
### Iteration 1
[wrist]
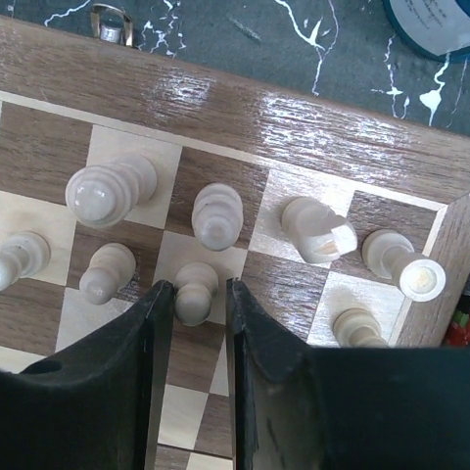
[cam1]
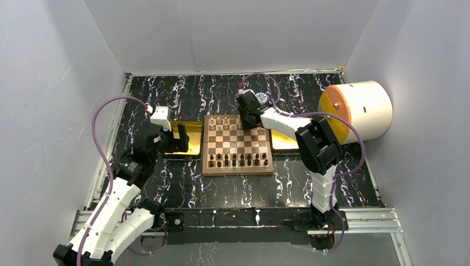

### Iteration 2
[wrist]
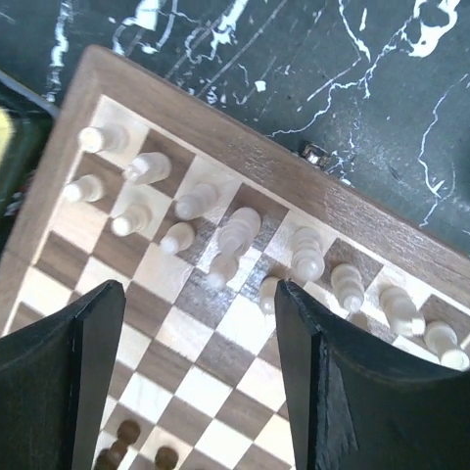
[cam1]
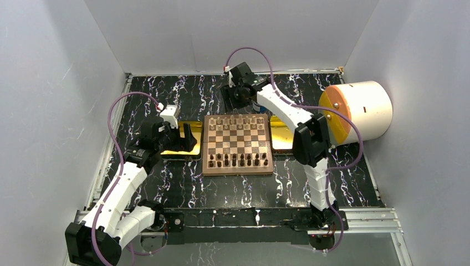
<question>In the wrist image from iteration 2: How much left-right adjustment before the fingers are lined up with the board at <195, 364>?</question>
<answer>Left: 0.007 metres.</answer>
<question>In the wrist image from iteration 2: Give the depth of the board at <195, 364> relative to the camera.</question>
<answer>0.274 metres.</answer>
